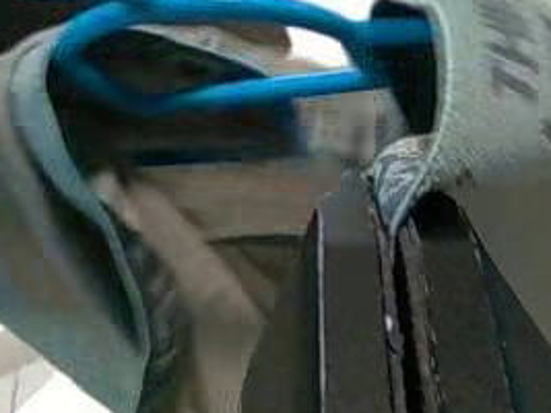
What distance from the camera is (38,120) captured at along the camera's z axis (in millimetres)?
142

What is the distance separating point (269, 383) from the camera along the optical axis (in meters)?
0.077

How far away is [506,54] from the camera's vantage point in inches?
4.27

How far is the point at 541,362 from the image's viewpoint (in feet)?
0.251

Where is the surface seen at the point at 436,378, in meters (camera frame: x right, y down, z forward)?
(0.014, 0.015, 0.074)

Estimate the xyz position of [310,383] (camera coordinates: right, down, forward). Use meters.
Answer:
(0.003, 0.015, 0.075)

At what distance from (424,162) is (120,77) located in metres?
0.068

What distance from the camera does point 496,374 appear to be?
0.245 ft

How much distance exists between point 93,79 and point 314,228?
68mm

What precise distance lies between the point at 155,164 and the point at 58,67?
0.026 meters

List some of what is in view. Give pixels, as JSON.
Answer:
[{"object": "blue hanger", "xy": [93, 17]}]

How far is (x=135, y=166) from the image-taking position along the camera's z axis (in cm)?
15.6

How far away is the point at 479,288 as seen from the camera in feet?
0.269

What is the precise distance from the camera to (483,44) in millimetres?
107
